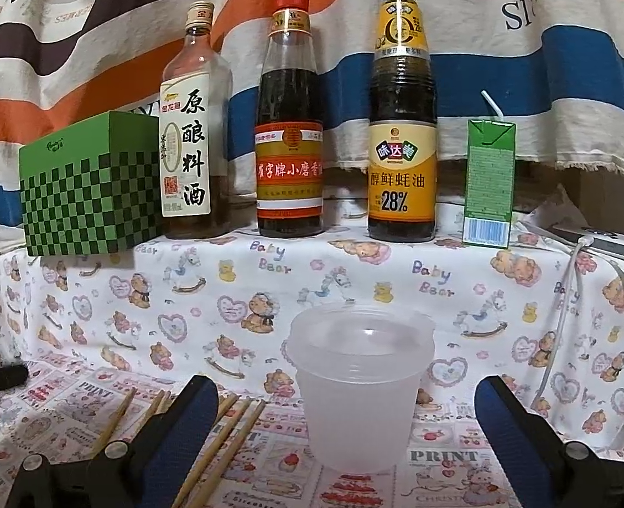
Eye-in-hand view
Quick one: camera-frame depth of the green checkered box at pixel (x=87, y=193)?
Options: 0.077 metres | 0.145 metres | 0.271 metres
0.271 metres

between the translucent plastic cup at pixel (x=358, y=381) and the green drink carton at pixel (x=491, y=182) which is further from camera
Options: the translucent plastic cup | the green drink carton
the green drink carton

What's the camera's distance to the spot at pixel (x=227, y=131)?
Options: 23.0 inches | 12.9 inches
12.9 inches

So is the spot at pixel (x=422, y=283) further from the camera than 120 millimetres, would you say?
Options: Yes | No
Yes

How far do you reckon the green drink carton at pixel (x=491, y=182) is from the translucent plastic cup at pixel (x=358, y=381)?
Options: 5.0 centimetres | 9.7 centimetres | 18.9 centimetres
18.9 centimetres

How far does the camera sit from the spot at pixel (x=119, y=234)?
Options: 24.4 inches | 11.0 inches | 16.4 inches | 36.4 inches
11.0 inches

